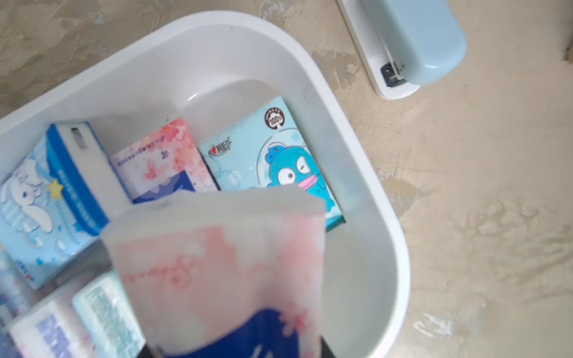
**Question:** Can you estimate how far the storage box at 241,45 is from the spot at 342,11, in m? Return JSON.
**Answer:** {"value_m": 0.086}

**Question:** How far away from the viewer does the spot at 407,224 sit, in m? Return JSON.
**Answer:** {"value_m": 0.211}

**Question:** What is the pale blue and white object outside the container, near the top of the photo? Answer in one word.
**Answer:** Stapler

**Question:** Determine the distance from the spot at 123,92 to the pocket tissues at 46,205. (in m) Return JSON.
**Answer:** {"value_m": 0.062}

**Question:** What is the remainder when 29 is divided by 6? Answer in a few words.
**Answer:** The remainder is 5

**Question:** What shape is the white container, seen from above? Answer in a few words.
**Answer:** Rectangular with rounded corners

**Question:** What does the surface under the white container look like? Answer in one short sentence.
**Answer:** It is a beige surface with uneven, worn-looking patches.

